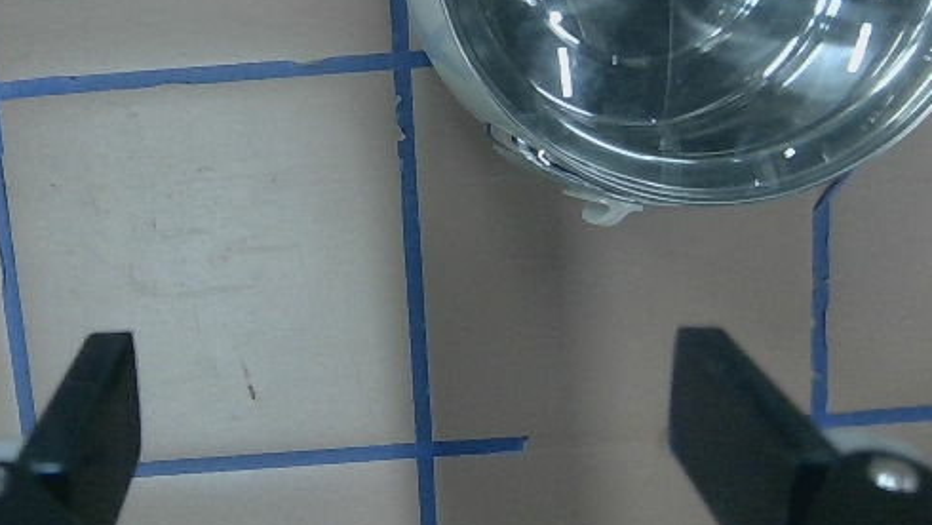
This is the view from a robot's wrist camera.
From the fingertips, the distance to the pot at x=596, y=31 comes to 303mm.
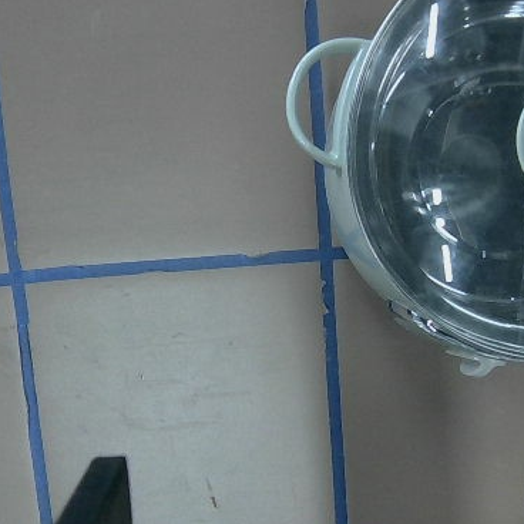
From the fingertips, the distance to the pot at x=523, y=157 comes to 238mm.
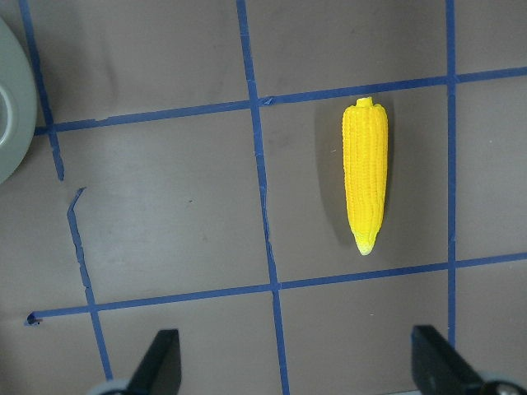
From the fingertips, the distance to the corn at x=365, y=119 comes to 312mm.
